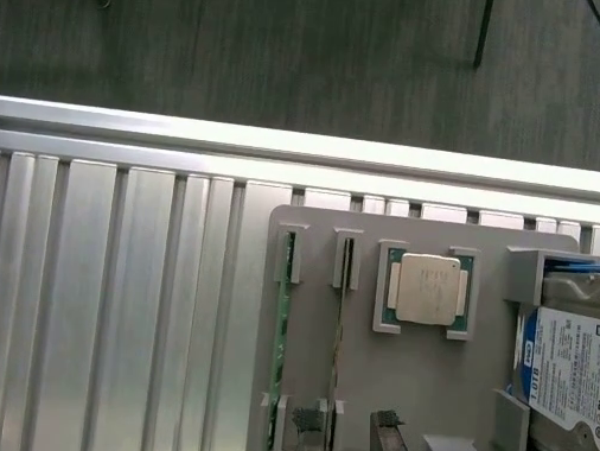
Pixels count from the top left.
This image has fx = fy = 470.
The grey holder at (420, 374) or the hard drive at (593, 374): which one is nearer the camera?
The hard drive

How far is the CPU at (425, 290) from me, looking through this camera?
11 inches

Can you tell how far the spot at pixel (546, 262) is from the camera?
11 inches

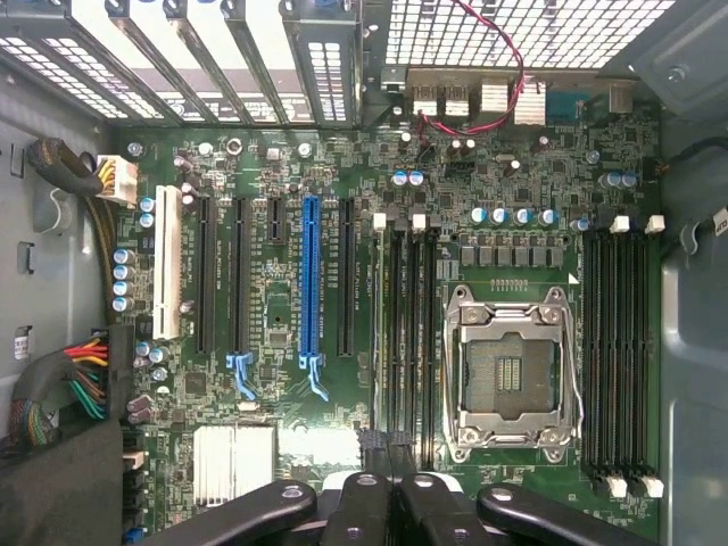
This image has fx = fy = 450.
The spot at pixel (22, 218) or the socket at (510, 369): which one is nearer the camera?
The spot at pixel (22, 218)

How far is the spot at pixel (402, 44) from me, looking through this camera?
8 inches

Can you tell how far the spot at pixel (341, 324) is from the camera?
10 inches

